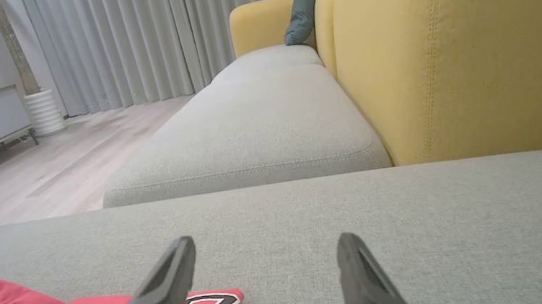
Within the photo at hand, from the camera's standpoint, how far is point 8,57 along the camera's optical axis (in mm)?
3274

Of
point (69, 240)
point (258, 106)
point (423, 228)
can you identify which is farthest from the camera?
point (258, 106)

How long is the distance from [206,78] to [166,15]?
68.7 cm

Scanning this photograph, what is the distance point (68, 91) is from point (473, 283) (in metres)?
4.451

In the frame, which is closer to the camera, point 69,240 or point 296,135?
point 69,240

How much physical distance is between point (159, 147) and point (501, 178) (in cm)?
62.9

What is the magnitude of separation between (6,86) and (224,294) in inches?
130.82

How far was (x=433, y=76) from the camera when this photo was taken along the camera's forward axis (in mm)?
535

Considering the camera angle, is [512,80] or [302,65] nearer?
[512,80]

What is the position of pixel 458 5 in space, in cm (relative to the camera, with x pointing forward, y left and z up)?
(49.5, -24.0, 18.5)

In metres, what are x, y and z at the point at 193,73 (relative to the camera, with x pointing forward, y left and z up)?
(3.891, 0.816, 0.808)

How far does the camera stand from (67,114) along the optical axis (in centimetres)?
402.1

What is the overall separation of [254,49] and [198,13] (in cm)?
113.0

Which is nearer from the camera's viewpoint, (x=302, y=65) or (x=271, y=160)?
(x=271, y=160)

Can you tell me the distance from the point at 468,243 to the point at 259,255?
16.4 cm

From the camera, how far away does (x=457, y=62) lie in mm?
515

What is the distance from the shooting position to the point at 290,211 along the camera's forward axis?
1.179ft

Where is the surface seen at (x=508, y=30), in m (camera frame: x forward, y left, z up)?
(0.491, -0.305, 0.155)

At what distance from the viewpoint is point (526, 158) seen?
0.418 meters

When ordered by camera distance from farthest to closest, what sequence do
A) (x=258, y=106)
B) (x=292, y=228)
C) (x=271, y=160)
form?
(x=258, y=106) > (x=271, y=160) > (x=292, y=228)

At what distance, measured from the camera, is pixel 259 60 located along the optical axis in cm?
200.3

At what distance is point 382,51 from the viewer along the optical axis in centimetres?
70.8

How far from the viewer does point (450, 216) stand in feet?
1.001
